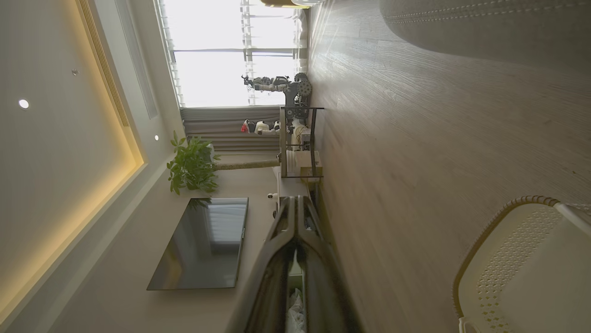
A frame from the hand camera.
1. Which has the larger depth value, the point at [181, 57] or the point at [387, 259]?
the point at [181, 57]
2. Guess how far the point at [144, 226] is from the lens. Give it in feet.
around 9.2ft
3. How distant is the point at [364, 17] from the point at [181, 57]? Give it in feet.
around 11.2ft
